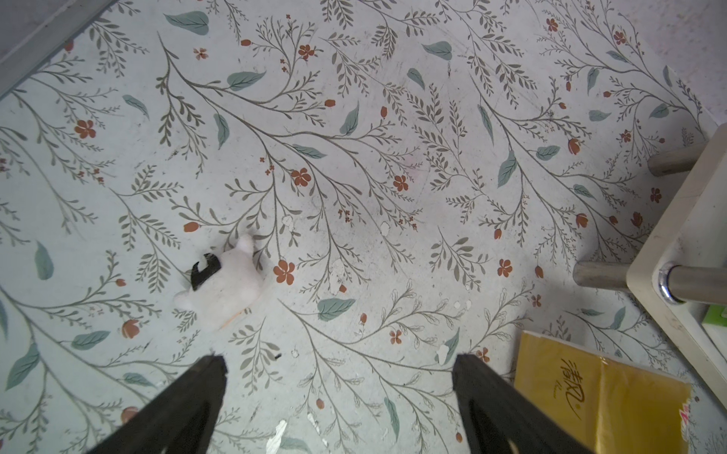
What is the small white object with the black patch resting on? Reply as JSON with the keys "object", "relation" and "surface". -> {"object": "small white object with a black patch", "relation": "on", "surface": "surface with a leaf and flower pattern"}
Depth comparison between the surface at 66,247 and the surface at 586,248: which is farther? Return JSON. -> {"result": "surface at 586,248"}
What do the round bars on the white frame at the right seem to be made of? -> They seem to be made of metal.
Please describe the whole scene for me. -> The camera looks down on a pale surface printed with leafy branches and small reddish flowers. A small white object with a black patch lies on the left, while a yellow-brown box-like object and part of a white frame with round bars are on the right. Two dark, blurry gripper fingers show at the bottom edge.
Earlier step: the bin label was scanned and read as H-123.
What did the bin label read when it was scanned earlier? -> It read H-123.
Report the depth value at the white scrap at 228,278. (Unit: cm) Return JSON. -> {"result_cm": 17.5}
